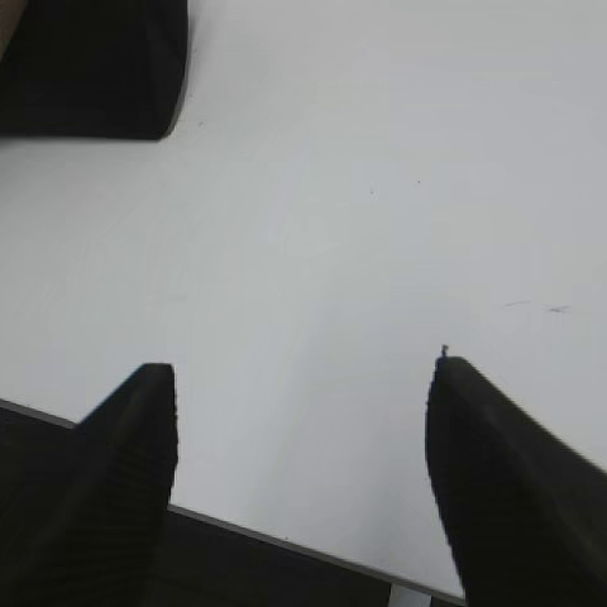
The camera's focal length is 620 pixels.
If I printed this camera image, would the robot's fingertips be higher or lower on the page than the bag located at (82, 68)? lower
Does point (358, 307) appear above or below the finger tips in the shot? above
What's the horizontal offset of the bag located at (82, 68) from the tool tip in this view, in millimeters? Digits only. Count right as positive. -137
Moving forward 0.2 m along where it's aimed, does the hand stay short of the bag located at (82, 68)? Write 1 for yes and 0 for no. 1
